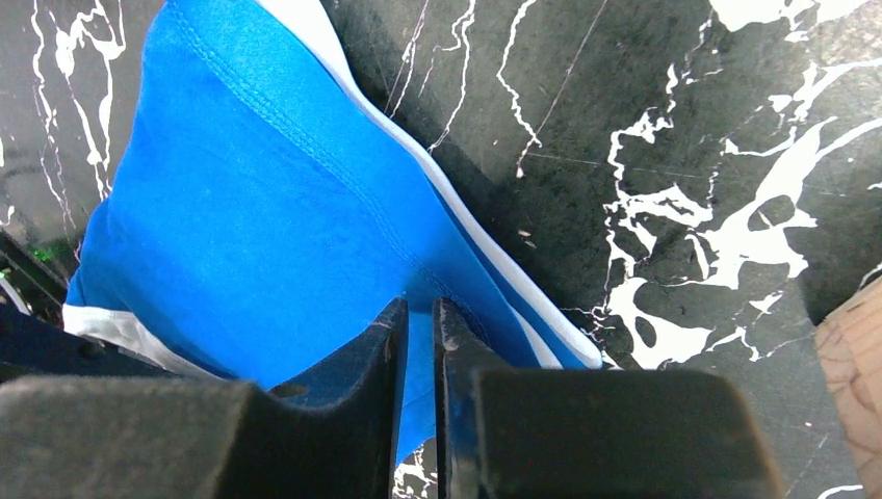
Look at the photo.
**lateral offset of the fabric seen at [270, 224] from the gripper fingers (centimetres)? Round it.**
Estimate: 6 cm left.

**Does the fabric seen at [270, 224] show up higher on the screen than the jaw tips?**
Yes.

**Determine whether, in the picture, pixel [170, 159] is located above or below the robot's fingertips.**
In the picture, pixel [170, 159] is above the robot's fingertips.

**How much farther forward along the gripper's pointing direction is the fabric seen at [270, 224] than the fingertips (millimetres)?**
Close to 37 mm.

